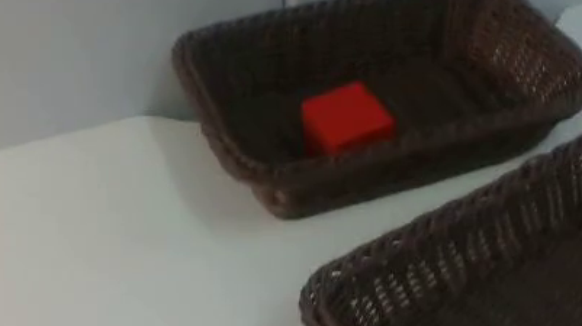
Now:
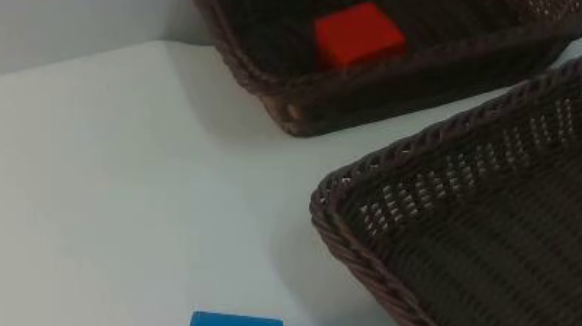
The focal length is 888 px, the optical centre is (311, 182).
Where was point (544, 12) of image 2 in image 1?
[532, 89]
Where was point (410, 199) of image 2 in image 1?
[401, 290]
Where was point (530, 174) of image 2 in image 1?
[522, 260]
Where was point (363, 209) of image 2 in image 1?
[354, 303]
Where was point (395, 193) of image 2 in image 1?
[386, 285]
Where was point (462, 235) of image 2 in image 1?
out of view
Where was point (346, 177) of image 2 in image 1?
[336, 270]
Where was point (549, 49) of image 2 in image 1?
[539, 128]
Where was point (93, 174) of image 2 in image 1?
[76, 261]
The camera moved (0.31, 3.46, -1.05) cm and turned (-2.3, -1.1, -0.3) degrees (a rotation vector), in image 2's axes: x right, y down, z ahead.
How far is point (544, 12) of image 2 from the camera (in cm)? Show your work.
In image 1: (532, 89)
Lens distortion: small
Without the rotation = (532, 89) rotated by (2.3, 1.1, 0.3) degrees = (552, 53)
Disparity in y = 53 − 12 = 41 px
Pixels from centre = 53 − 182 = -129 px
Depth = (focal length × move down − pixels from centre × move ahead) ÷ disparity = (888 × 3.46 − (-129) × (-1.05)) ÷ 41 = (3072.48 − 135.45) ÷ 41 = 2937.03 ÷ 41 = 71.6 cm
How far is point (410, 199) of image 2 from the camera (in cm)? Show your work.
In image 1: (401, 290)
Lens distortion: small
Without the rotation = (401, 290) rotated by (2.3, 1.1, 0.3) degrees = (417, 255)
Disparity in y = 255 − 199 = 56 px
Pixels from centre = 255 − 182 = 73 px
Depth = (focal length × move down − pixels from centre × move ahead) ÷ disparity = (888 × 3.46 − 73 × (-1.05)) ÷ 56 = (3072.48 − (-76.65)) ÷ 56 = 3149.13 ÷ 56 = 56.2 cm
